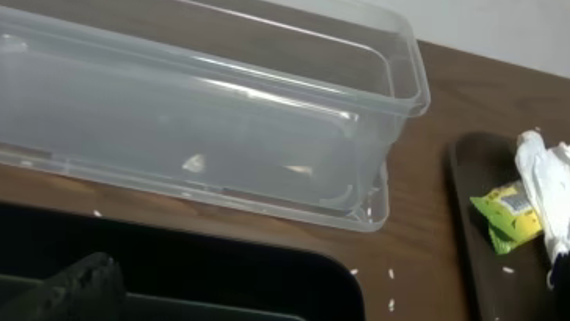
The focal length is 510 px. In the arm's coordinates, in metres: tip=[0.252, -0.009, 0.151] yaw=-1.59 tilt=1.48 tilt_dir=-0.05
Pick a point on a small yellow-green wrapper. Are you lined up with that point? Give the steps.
Small yellow-green wrapper: at (506, 213)
Where the gripper would land if lowered vertically: below the image
Error right in the image ≈ 0.160 m
Error up in the image ≈ 0.189 m
Image right, in the arm's axes = (cos(yaw), sin(yaw)) = (cos(-1.59), sin(-1.59)) = (-0.019, -1.000)
Image up, in the arm's axes = (-sin(yaw), cos(yaw)) = (1.000, -0.019)
Move = error right × image right + error up × image up = 0.160 × (-0.019, -1.000) + 0.189 × (1.000, -0.019) = (0.186, -0.164) m
Target = tip + move = (0.252, -0.009) + (0.186, -0.164) = (0.438, -0.173) m
Length of the move = √(0.186² + (-0.164)²) = 0.248 m
Lined up (within 0.02 m)? 0.248 ≥ 0.02, so no
